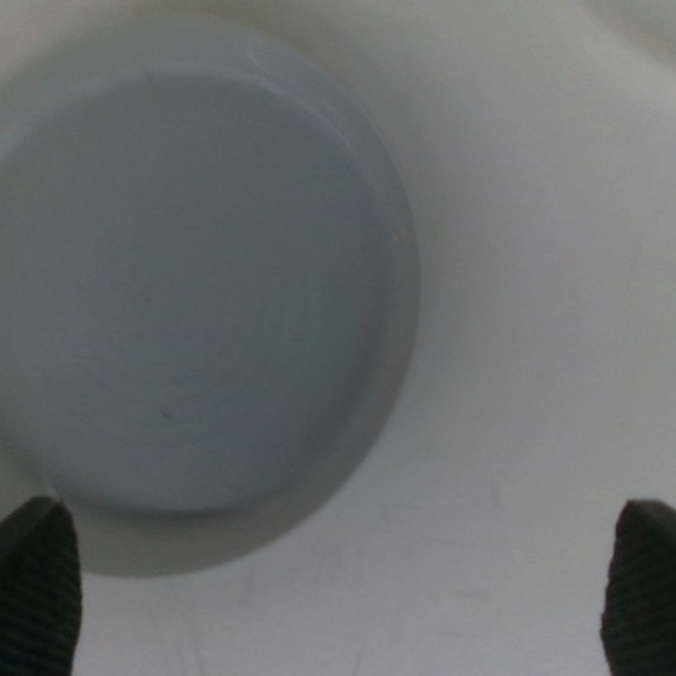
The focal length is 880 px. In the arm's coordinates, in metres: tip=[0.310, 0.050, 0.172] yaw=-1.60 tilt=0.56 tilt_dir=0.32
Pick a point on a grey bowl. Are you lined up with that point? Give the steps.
Grey bowl: pixel (162, 296)
Going straight down, the gripper lands at: (428, 520)
Offset right in the picture ≈ -0.088 m
Offset up in the picture ≈ 0.075 m
Picture right, in the arm's axes = (cos(yaw), sin(yaw)) = (cos(-1.60), sin(-1.60)) = (-0.029, -1.000)
Picture up, in the arm's axes = (-sin(yaw), cos(yaw)) = (1.000, -0.029)
Move = offset right * picture right + offset up * picture up = -0.088 * (-0.029, -1.000) + 0.075 * (1.000, -0.029) = (0.078, 0.086) m
New position = tip + move = (0.310, 0.050) + (0.078, 0.086) = (0.388, 0.136) m
Distance to move = sqrt(0.078^2 + 0.086^2) = 0.116 m
Lined up (within 0.02 m)? 0.116 >= 0.02, so no
